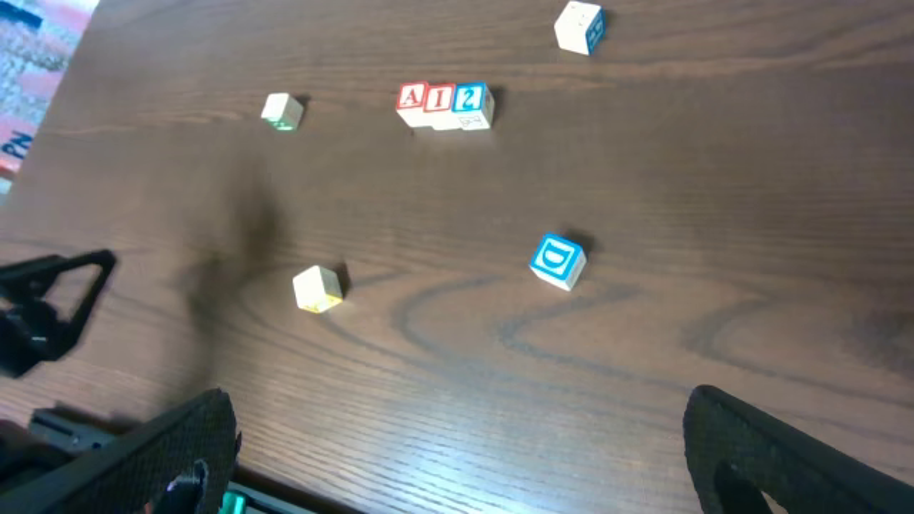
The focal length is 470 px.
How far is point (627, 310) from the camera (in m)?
0.34
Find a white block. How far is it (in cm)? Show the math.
Position in the image: (474, 102)
Edge pixels: (474, 83), (474, 129)
Span in pixels = 129 - 83 = 46 px
Real span ≈ 4.0 cm
Distance = focal length * real span / span in pixels = 470 * 4.0 / 46 = 40.9 cm
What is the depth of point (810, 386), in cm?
28.4
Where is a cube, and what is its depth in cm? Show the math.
Position in the image: (283, 112)
Edge pixels: (276, 129), (288, 95)
Span in pixels = sqrt((288 - 276)^2 + (129 - 95)^2) = 36 px
Real span ≈ 4.1 cm
Distance = focal length * real span / span in pixels = 470 * 4.1 / 36 = 53.5 cm
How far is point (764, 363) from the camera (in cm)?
29.7
